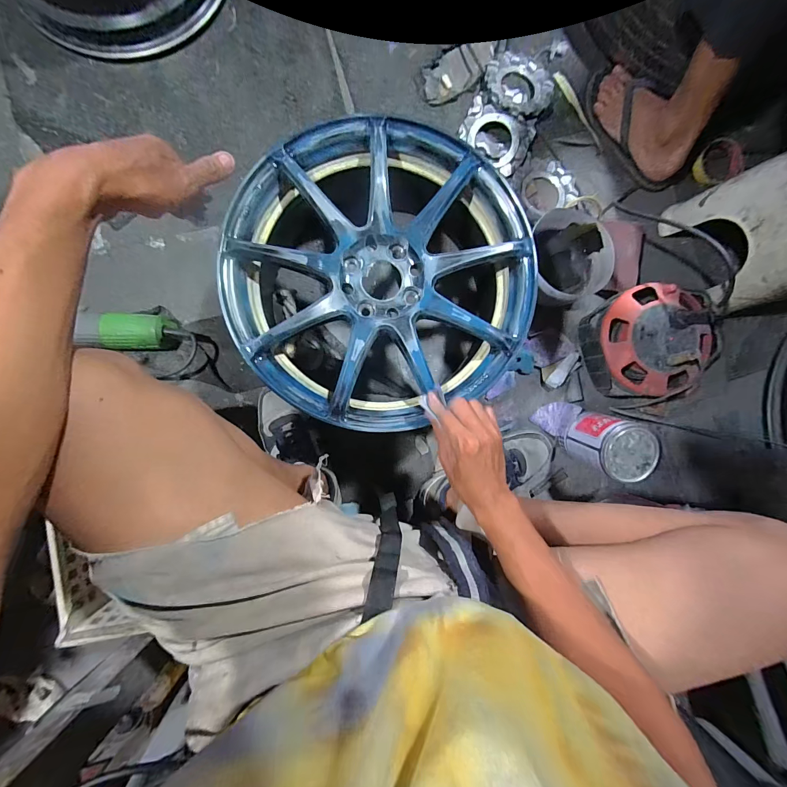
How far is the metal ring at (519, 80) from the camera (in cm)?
67.8
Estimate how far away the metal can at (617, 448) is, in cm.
64.5
